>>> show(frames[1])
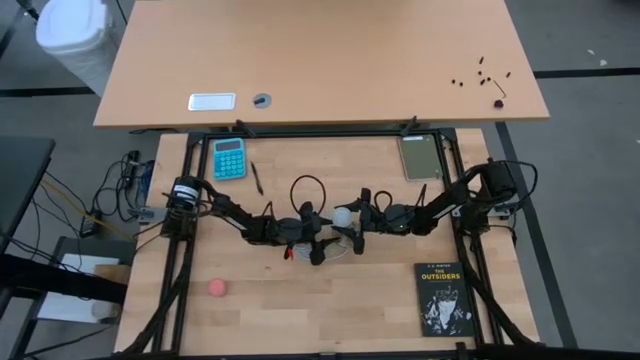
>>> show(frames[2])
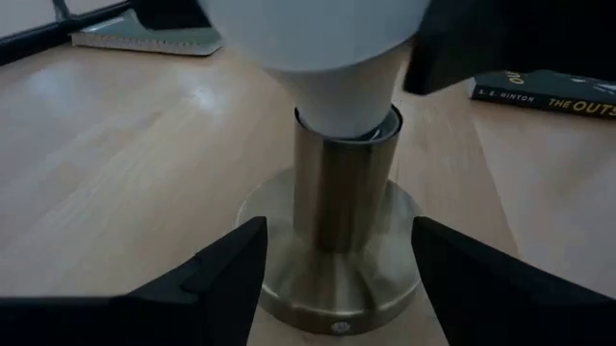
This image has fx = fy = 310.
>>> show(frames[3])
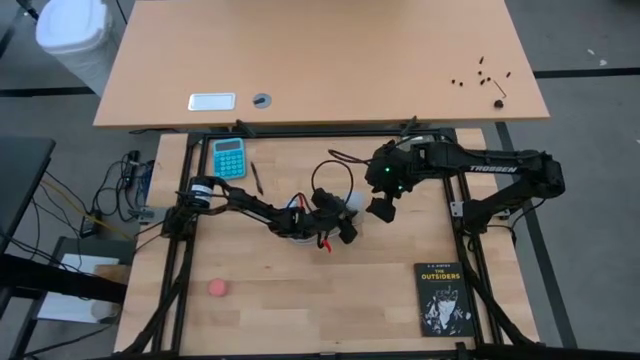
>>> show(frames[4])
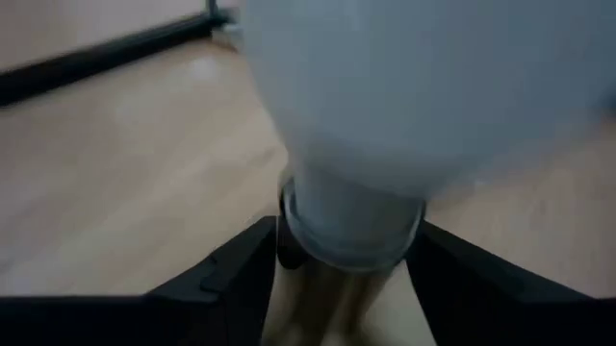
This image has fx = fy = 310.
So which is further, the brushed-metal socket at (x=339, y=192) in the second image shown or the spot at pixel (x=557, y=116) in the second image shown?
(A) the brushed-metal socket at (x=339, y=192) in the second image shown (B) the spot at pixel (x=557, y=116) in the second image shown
B
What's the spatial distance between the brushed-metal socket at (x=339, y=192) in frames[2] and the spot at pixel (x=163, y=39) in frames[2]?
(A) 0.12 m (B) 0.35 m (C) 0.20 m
B
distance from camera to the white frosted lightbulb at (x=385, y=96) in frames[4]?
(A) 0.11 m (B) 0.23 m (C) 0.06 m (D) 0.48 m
C
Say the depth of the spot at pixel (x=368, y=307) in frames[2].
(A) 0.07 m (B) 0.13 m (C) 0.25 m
B
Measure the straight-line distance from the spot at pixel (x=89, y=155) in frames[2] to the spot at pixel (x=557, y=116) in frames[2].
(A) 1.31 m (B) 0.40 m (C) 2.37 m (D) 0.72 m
B
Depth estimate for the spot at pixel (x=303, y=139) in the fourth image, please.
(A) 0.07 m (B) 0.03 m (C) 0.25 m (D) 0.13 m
A
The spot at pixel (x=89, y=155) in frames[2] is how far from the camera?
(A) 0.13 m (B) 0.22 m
B
